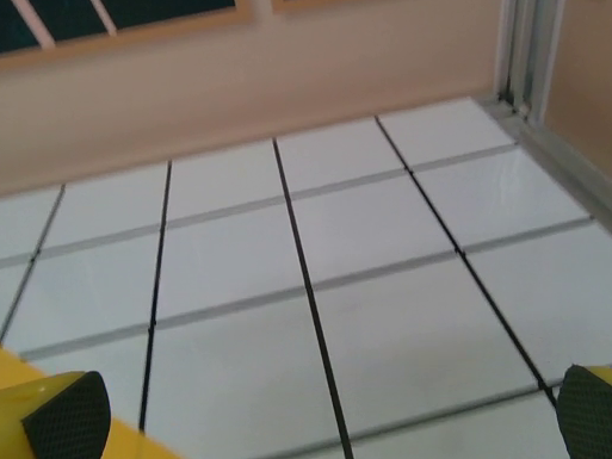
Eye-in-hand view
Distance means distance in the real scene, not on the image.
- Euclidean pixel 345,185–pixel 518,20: 246 mm
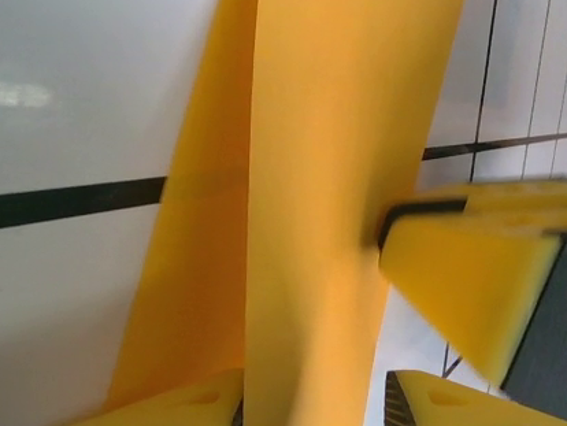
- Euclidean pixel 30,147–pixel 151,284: 28 mm
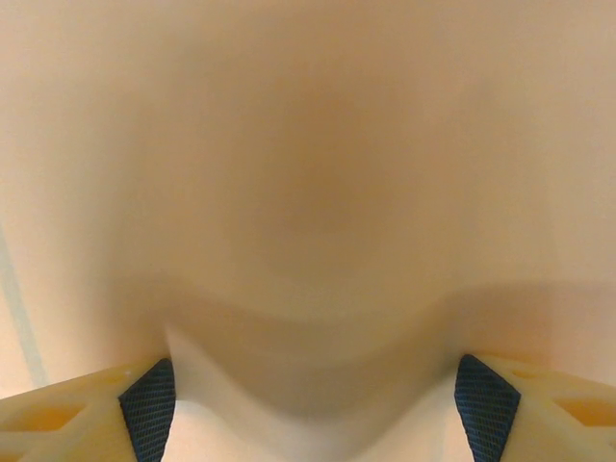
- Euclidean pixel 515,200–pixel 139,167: 78 mm
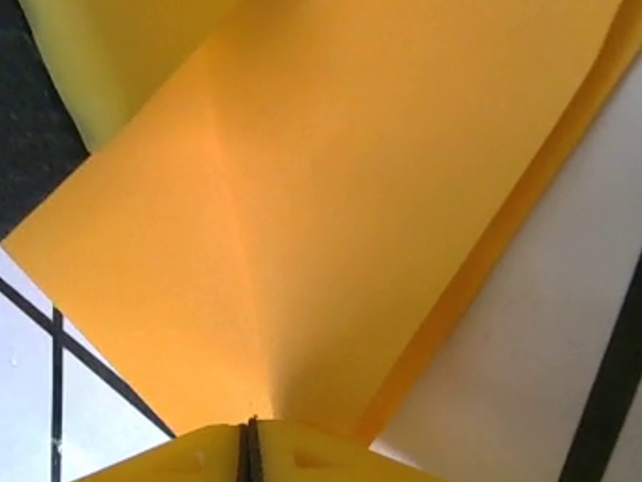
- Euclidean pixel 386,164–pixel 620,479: 41 mm
